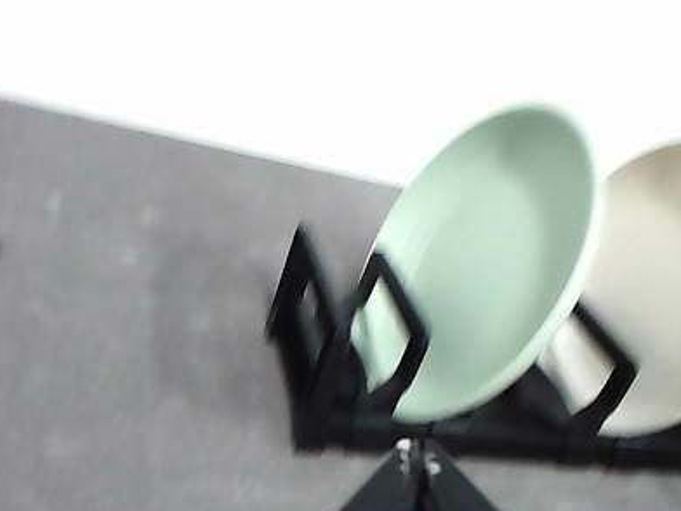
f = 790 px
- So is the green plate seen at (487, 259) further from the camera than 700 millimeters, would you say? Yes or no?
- No
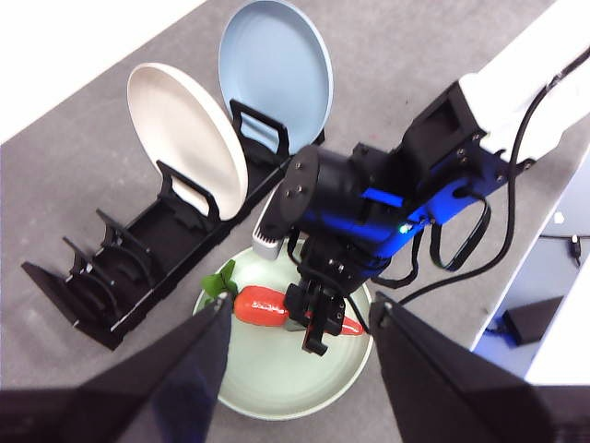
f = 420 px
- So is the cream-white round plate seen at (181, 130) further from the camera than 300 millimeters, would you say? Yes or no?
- Yes
